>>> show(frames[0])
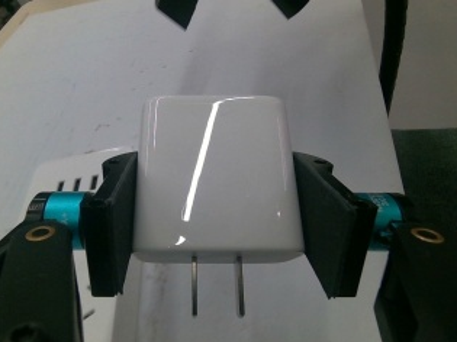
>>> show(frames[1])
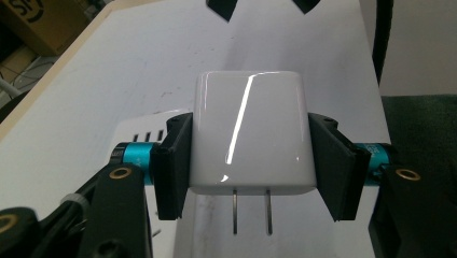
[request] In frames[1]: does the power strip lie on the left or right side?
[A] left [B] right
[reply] [A]
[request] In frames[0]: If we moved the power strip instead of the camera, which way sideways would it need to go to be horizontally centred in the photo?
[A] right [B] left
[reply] [A]
